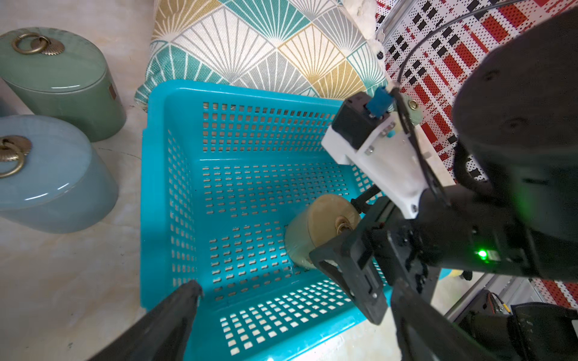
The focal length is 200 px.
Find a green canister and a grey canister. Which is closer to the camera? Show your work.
Green canister: pixel (55, 72), depth ~ 18.9 cm
Grey canister: pixel (59, 193), depth ~ 15.8 cm
Depths: 15.8 < 18.9
Closer to the camera: grey canister
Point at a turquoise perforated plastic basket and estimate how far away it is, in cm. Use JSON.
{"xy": [237, 164], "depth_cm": 32.2}
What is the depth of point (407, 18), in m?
0.678
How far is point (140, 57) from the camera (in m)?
0.333
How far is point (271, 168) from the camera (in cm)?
34.4
